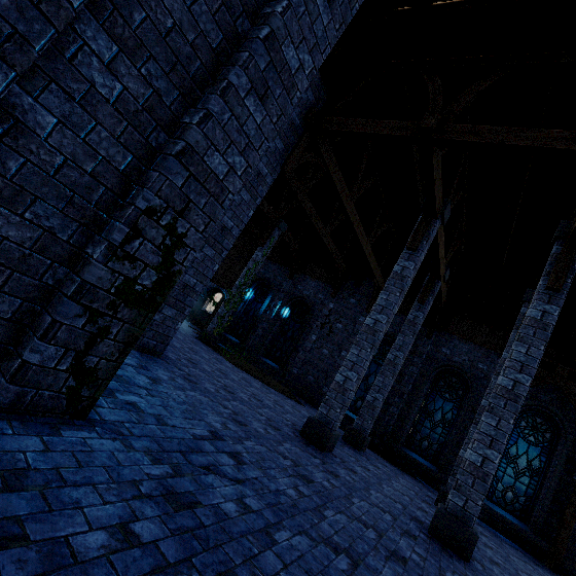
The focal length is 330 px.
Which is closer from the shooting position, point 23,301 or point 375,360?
point 23,301

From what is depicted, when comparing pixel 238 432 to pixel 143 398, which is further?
pixel 238 432

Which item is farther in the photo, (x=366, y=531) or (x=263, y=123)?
(x=366, y=531)

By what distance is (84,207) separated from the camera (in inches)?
105

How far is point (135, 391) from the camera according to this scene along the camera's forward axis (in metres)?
4.59

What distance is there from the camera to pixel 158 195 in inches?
112

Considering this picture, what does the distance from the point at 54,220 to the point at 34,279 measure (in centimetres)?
50

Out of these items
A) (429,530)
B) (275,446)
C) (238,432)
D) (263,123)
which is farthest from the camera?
(429,530)

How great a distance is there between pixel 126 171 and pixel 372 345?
7043mm

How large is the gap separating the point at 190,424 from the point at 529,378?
6.59 metres

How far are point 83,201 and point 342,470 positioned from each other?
7081 mm

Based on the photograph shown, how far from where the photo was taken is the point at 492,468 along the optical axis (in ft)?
21.5

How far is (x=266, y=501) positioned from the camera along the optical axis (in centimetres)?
377

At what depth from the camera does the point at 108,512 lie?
2220 mm

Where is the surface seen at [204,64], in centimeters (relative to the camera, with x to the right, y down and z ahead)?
(-81, -215, 303)

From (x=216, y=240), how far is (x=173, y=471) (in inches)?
196

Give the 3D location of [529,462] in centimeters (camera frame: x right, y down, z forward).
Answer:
(873, 630, 1265)

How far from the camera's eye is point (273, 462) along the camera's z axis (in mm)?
5129

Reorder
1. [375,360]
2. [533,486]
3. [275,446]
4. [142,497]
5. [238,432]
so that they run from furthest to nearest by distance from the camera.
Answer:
[375,360]
[533,486]
[275,446]
[238,432]
[142,497]

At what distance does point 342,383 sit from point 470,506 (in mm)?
3250

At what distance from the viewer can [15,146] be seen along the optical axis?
2186 millimetres

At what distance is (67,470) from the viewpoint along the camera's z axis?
235cm

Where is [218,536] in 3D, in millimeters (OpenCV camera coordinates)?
(-560, 1964, 2686)
